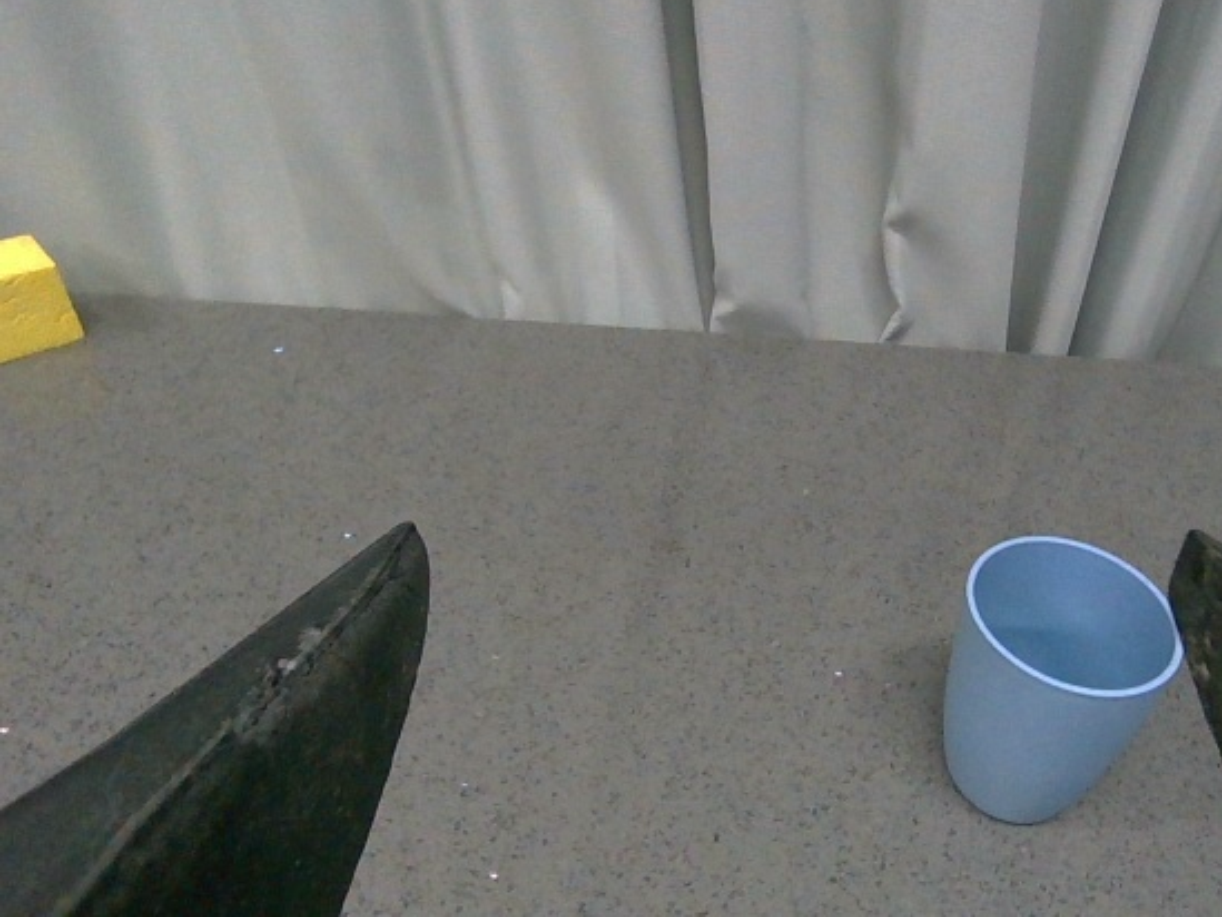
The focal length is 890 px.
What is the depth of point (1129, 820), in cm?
37.1
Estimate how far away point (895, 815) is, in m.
0.368
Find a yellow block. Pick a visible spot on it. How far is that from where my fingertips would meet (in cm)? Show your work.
Where the fingertips would meet: pixel (789, 582), depth ~ 10.2 cm
Yellow block: pixel (34, 294), depth ~ 60.7 cm
Forward = object depth - fingertip depth = 60.7 - 10.2 = 50.5 cm
Right of the fingertips ~ -47.6 cm
Down from the fingertips ~ -9.1 cm
Distance = sqrt(forward**2 + right**2 + down**2) = sqrt(50.5**2 + (-47.6)**2 + (-9.1)**2) = 70.0 cm
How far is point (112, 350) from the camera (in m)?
0.635
